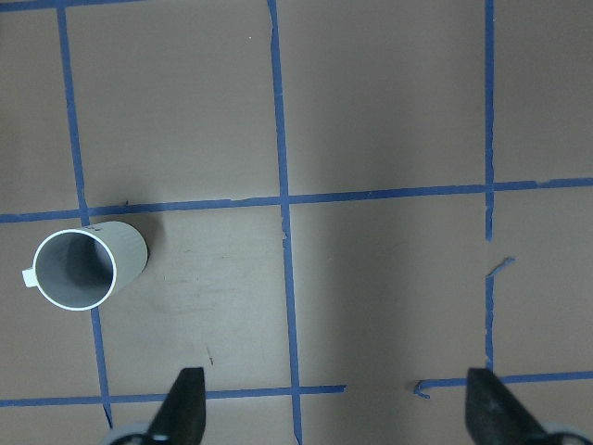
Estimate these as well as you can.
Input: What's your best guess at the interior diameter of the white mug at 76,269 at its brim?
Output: 80 mm.
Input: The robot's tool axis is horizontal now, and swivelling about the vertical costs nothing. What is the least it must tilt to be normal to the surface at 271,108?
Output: 90°.
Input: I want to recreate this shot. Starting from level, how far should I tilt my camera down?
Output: 83°.
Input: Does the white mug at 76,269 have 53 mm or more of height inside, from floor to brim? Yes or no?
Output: Yes.
